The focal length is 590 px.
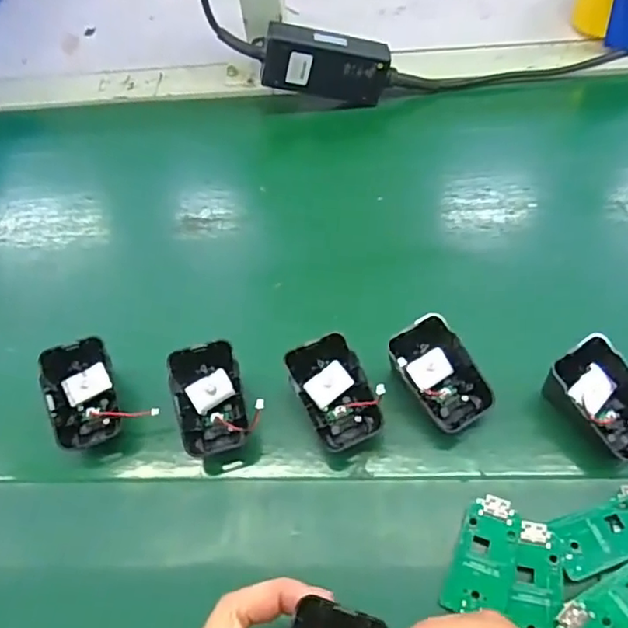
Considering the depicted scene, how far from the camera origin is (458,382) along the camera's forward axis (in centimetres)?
37.6

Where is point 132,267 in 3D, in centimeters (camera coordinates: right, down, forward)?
(-32.9, -8.4, 106.0)

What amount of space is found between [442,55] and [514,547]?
49.1 centimetres

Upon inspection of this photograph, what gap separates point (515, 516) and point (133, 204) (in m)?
0.880

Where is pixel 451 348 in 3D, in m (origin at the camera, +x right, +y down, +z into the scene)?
(0.088, 0.022, 0.376)

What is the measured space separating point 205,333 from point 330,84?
2.007 feet

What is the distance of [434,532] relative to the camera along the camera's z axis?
32.9 centimetres

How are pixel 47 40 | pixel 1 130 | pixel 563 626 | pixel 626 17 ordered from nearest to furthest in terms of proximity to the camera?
1. pixel 563 626
2. pixel 626 17
3. pixel 47 40
4. pixel 1 130

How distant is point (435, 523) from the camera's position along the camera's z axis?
0.332m

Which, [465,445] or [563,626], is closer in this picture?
[563,626]

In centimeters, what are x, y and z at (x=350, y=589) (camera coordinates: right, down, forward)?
(2.0, 15.2, 32.2)

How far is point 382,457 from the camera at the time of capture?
1.206 feet

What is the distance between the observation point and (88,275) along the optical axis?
1.021 m

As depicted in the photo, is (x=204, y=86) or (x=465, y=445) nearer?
(x=465, y=445)

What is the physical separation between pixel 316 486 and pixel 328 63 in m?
0.385

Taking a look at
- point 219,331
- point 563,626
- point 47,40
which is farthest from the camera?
point 219,331

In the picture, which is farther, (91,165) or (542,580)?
(91,165)

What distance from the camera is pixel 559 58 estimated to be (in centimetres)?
58.5

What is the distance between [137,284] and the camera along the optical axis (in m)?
1.065

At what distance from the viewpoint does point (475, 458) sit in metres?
0.364

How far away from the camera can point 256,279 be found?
105.0 centimetres

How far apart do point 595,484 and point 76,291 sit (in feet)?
2.954

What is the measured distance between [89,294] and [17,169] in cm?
25.0
